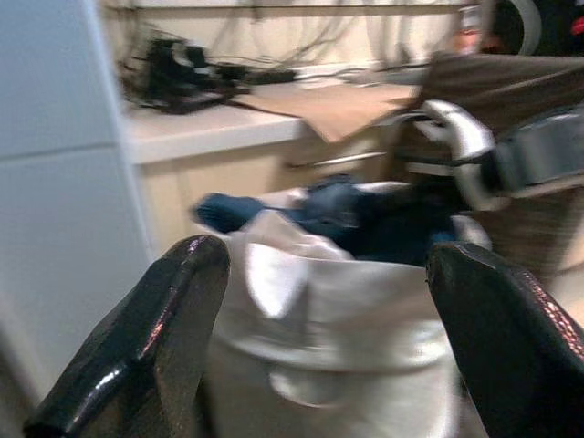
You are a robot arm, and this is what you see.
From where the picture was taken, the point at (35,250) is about 12.7 inches away.
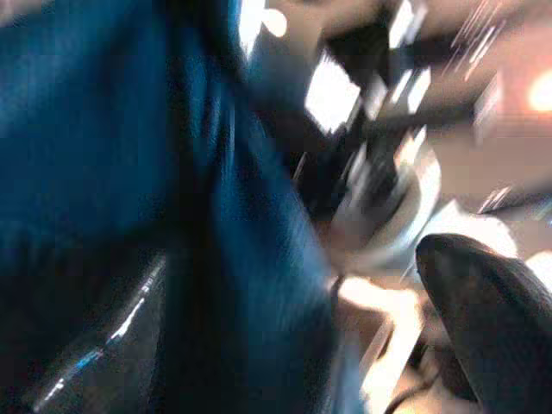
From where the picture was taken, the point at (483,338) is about 2.7 inches away.
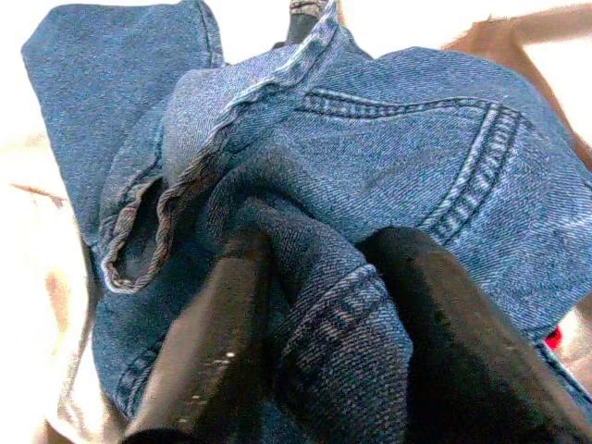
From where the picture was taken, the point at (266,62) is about 4.7 inches away.
